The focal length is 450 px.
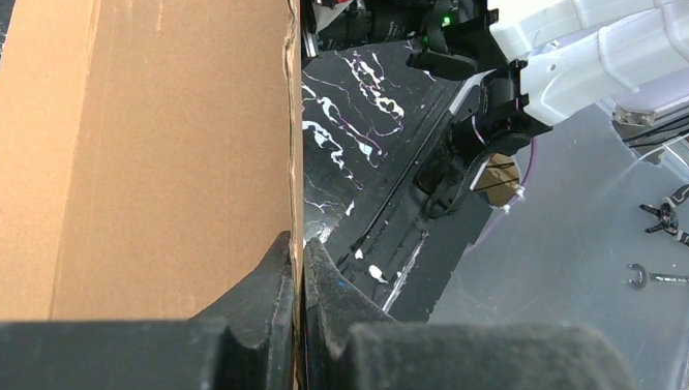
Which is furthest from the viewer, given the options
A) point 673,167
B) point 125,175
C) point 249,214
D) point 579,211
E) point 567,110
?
point 673,167

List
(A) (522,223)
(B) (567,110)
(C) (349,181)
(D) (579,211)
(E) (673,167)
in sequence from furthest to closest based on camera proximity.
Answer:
(E) (673,167), (D) (579,211), (A) (522,223), (C) (349,181), (B) (567,110)

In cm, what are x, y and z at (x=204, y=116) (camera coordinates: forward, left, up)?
(18.3, 5.9, 3.3)

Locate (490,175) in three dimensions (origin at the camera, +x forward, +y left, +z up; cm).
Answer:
(63.9, -20.1, 2.7)

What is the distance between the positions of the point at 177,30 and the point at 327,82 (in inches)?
15.57

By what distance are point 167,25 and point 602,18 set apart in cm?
33.9

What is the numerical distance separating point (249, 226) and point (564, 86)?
0.409 meters

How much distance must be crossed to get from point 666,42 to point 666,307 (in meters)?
0.488

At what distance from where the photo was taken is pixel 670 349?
2.264 ft

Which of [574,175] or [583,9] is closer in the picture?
[583,9]

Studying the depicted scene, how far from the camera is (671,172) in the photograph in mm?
807

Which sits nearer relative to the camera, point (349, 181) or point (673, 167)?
point (349, 181)

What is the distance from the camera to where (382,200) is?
1.868ft

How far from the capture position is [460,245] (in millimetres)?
593

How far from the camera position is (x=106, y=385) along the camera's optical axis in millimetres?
29

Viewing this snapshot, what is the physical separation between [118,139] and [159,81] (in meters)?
0.033

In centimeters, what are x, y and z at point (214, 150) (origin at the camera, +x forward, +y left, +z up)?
(17.8, 5.3, 1.8)

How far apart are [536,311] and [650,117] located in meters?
0.409

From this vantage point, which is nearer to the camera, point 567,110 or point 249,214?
point 249,214

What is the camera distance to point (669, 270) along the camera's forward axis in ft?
2.413

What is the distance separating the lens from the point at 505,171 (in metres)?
0.645

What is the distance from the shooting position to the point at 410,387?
31mm

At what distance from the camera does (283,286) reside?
0.322 feet
